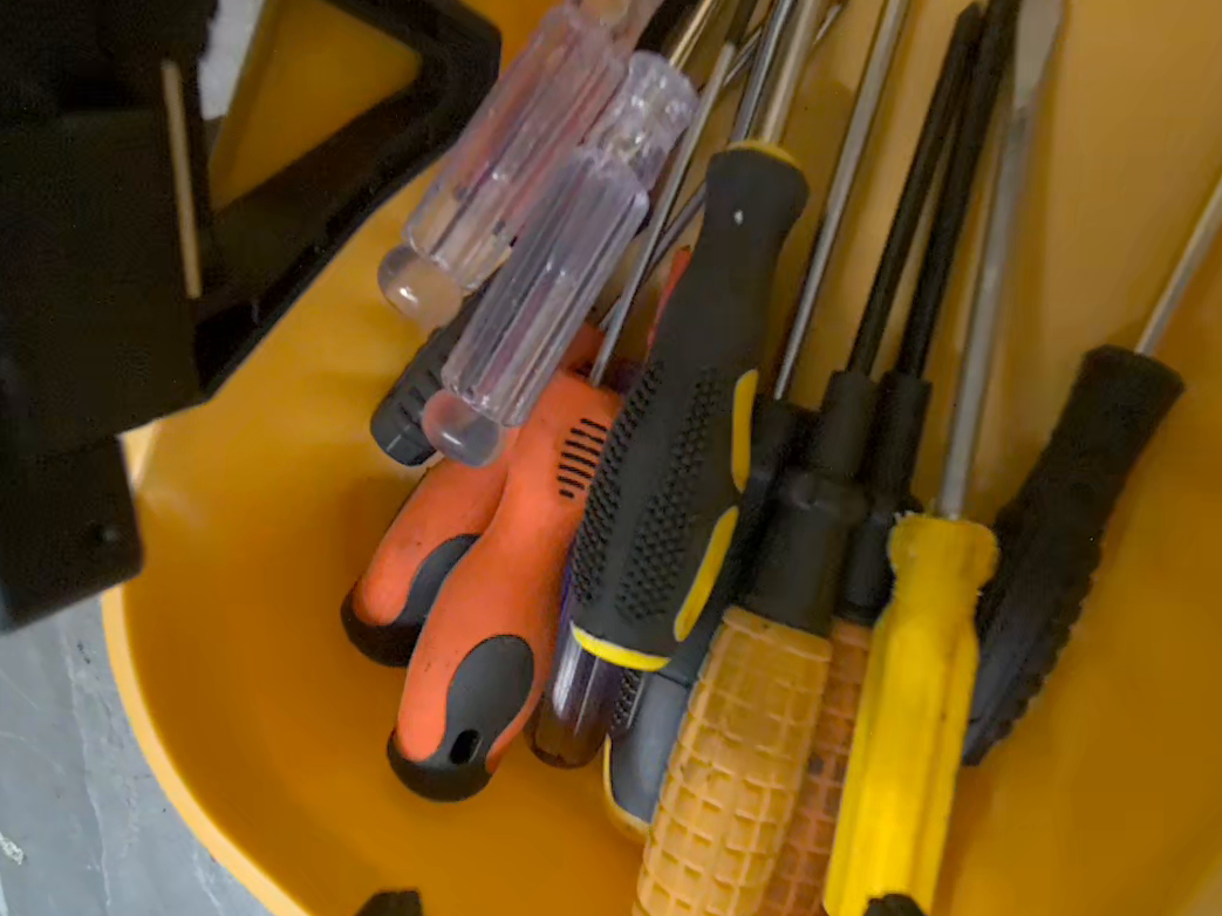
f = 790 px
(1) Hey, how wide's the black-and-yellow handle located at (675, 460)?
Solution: 2.0 centimeters
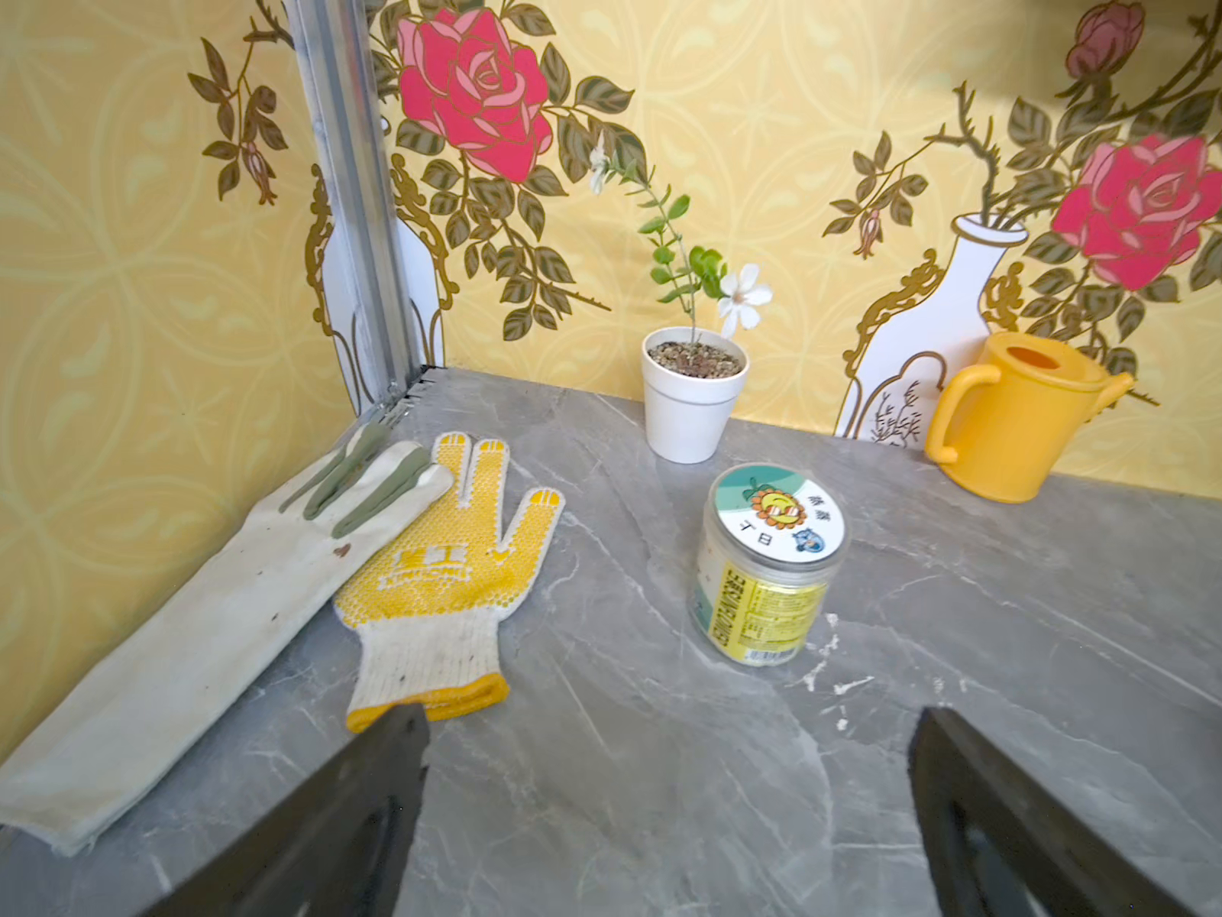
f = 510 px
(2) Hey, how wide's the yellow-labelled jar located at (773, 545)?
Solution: 6.9 centimeters
